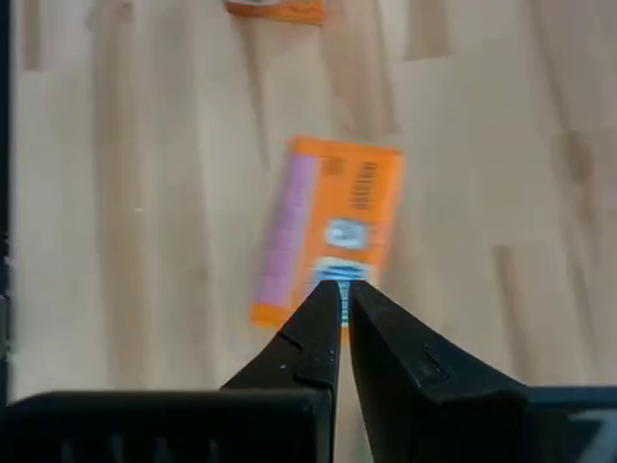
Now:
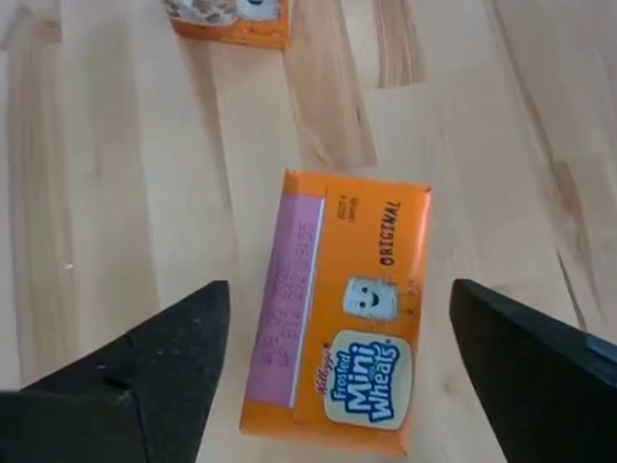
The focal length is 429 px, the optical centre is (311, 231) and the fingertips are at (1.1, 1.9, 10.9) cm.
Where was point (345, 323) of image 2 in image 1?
[326, 251]
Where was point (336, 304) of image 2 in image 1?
[320, 237]
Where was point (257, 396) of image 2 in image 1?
[263, 299]
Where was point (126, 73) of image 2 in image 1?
[187, 47]
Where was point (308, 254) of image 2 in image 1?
[303, 200]
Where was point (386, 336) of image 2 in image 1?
[355, 261]
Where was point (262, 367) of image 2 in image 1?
[266, 279]
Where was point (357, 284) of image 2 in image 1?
[337, 223]
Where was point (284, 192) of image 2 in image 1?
[290, 153]
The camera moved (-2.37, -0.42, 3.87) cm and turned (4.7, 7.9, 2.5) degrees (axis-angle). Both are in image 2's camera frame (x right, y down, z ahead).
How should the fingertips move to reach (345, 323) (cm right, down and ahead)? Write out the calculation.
Same point in image 1: (326, 251)
Lens distortion: small
Corrected for the turn = (326, 251) rotated by (-4.7, -7.9, -2.5) degrees = (268, 287)
Parallax in x = 268 - 345 = -77 px
Pixels from centre = 268 - 311 = -43 px
Depth = (focal length * move right - pixels from centre * move ahead) / parallax = (429 * (-2.37) - (-43) * 3.87) / (-77) = (-1016.73 - (-166.41)) / (-77) = -850.32 / (-77) = 11.0 cm
Right of the camera = (x - centre x) * depth / focal length = (345 - 311) * 11.0 / 429 = 0.9 cm
Down from the camera = (y - centre y) * depth / focal length = (323 - 231) * 11.0 / 429 = 2.4 cm
From the fingertips = (right, down, depth) - fingertips = (0.9, 2.4, 11.0) - (1.1, 1.9, 10.9) = (-0.2, 0.5, 0.1) cm
Would closing now pinch that exact spot? yes
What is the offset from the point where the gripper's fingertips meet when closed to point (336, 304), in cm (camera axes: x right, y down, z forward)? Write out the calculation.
Same point in image 1: (320, 237)
Lens distortion: small
Corrected for the turn = (320, 237) rotated by (-4.7, -7.9, -2.5) degrees = (262, 273)
Parallax in x = 262 - 336 = -74 px
Pixels from centre = 262 - 311 = -49 px
Depth = (focal length * move right - pixels from centre * move ahead) / parallax = (429 * (-2.37) - (-49) * 3.87) / (-74) = (-1016.73 - (-189.63)) / (-74) = -827.1 / (-74) = 11.2 cm
Right of the camera = (x - centre x) * depth / focal length = (336 - 311) * 11.2 / 429 = 0.7 cm
Down from the camera = (y - centre y) * depth / focal length = (304 - 231) * 11.2 / 429 = 1.9 cm
From the fingertips = (right, down, depth) - fingertips = (0.7, 1.9, 11.2) - (1.1, 1.9, 10.9) = (-0.4, 0.0, 0.3) cm
Would closing now pinch that exact spot? yes
